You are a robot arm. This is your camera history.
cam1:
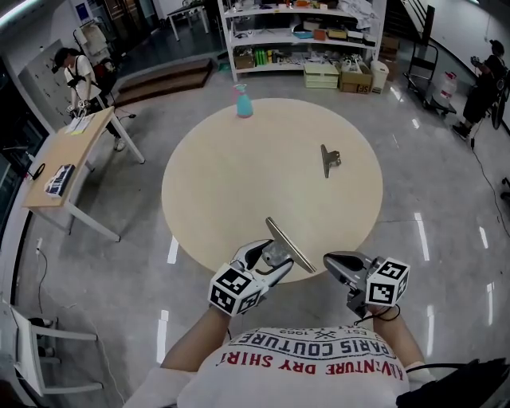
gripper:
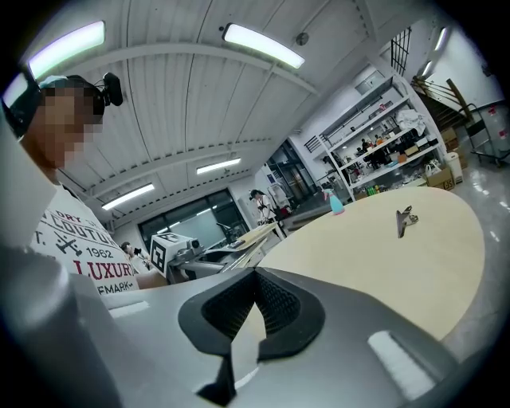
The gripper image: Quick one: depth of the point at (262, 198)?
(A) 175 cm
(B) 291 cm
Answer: B
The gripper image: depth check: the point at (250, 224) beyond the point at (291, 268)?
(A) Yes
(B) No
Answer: A
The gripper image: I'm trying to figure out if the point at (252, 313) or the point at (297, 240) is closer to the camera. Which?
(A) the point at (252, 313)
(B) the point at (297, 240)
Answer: A
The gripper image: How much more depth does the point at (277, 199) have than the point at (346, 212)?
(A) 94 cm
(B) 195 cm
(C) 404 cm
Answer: C
